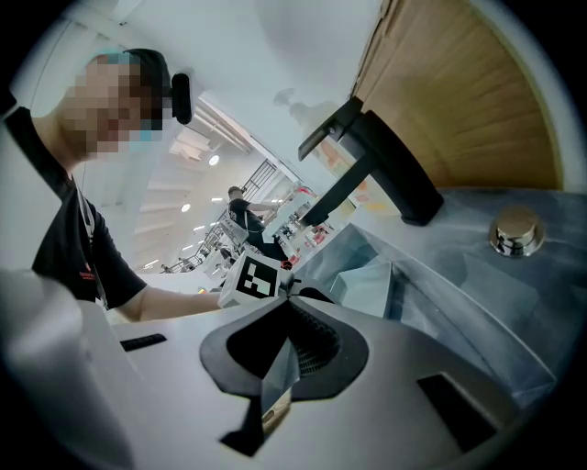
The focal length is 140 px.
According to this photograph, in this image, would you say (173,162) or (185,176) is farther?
(185,176)

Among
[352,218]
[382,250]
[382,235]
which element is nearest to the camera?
[382,235]

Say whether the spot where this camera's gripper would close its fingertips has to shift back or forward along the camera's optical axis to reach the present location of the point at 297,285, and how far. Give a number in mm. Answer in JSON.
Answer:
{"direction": "forward", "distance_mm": 120}

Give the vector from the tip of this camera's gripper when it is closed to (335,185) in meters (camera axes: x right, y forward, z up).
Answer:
(0.052, 0.031, 0.099)

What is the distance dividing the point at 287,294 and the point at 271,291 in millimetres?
37

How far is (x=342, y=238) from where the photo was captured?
1.235ft

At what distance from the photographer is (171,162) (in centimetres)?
366.1

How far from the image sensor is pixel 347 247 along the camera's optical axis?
380 millimetres

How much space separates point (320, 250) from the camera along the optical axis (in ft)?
1.29

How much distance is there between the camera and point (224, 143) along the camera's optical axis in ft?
16.59

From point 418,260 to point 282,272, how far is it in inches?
6.88

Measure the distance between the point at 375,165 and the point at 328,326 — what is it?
0.16 meters

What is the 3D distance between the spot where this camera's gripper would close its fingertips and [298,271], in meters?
0.32

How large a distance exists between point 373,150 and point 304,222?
0.369 feet

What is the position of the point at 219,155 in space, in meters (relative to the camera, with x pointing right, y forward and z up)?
(-3.124, 5.175, 3.227)

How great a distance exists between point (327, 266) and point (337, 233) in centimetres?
10.4

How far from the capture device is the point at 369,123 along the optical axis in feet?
0.39

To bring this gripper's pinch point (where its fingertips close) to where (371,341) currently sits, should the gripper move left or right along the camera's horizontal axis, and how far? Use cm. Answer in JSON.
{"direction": "right", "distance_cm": 4.4}

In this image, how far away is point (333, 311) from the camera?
0.08m

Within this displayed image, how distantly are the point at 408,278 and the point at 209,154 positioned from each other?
267.59 inches

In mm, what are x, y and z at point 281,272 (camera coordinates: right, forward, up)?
(-16, 201, -63)

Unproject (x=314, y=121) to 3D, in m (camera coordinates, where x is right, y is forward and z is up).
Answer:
(0.036, 0.186, 0.173)

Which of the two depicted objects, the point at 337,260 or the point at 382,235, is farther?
the point at 337,260

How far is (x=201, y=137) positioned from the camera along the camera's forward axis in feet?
13.24

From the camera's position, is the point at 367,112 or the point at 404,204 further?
the point at 404,204

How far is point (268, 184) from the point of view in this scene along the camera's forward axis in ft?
20.99

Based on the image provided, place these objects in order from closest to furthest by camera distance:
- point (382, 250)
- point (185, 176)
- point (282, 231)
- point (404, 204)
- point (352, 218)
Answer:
point (404, 204), point (382, 250), point (352, 218), point (282, 231), point (185, 176)
